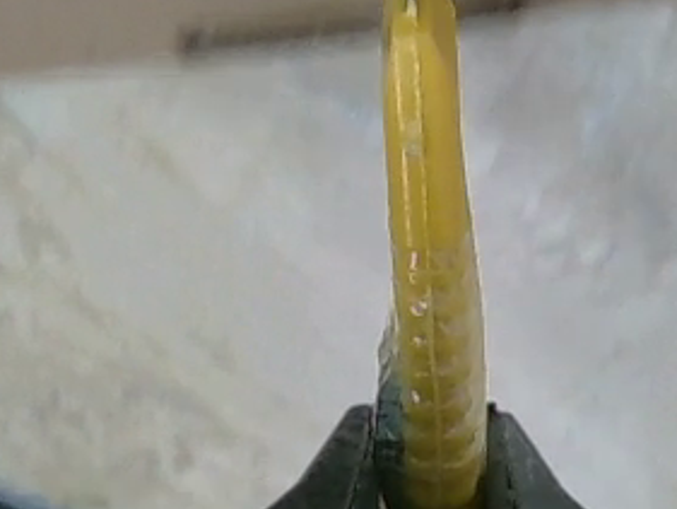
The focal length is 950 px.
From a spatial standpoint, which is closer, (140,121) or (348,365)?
(140,121)

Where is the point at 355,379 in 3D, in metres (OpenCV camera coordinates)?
(0.005, 0.034, 0.258)

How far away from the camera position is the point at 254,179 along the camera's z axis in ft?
0.678

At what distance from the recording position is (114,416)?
0.955ft

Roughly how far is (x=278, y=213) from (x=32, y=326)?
0.285ft

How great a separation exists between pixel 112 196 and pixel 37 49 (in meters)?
0.075

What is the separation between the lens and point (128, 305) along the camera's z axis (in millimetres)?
247

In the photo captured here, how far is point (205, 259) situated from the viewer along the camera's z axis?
0.229 m

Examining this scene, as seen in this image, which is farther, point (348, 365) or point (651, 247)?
point (348, 365)

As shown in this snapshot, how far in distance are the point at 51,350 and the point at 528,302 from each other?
0.132 meters

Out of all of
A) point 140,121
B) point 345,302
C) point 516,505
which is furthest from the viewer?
point 345,302

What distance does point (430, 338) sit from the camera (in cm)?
10.5

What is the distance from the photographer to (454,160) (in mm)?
99

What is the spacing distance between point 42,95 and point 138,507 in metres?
0.184

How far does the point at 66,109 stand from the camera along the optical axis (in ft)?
0.656

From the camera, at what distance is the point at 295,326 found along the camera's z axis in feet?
0.798

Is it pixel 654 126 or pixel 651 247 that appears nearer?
pixel 654 126

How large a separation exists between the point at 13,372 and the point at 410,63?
216 millimetres

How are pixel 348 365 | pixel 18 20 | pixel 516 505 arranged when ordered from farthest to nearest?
pixel 348 365
pixel 18 20
pixel 516 505

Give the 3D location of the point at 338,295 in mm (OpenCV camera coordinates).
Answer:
(0, 10, 231)

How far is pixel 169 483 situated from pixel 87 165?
5.65 inches

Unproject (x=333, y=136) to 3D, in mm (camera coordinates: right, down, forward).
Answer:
(-1, -24, 194)

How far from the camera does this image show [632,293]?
0.214 m
